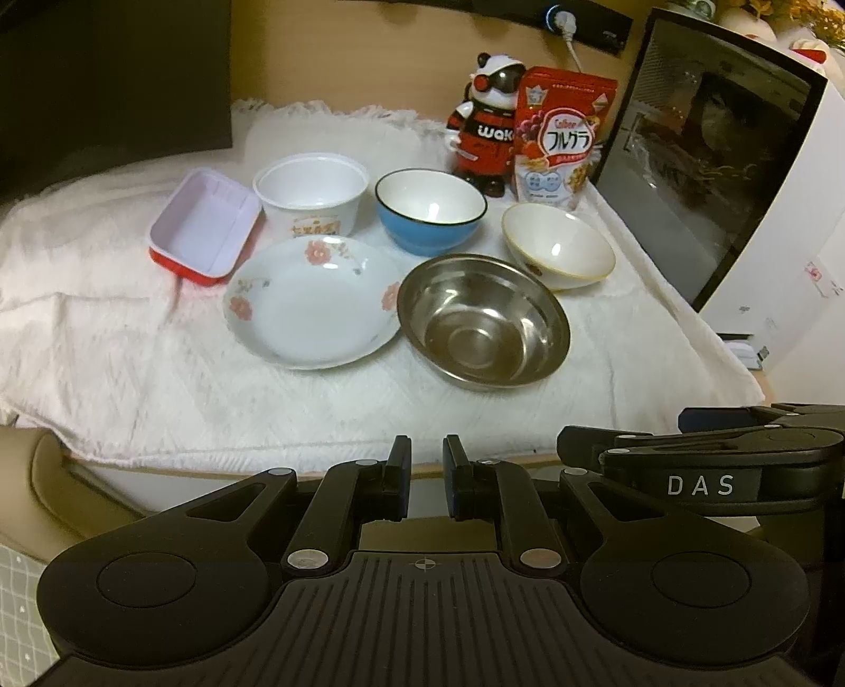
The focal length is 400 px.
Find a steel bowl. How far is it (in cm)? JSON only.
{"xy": [484, 323], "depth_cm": 42.4}
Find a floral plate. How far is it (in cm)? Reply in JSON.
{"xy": [312, 302], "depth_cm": 40.6}
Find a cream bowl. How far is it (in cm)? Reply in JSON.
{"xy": [557, 246], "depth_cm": 51.5}
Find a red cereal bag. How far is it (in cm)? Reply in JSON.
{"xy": [560, 138], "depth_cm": 54.2}
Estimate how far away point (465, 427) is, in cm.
34.6
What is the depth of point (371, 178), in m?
0.580
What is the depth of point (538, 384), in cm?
38.6
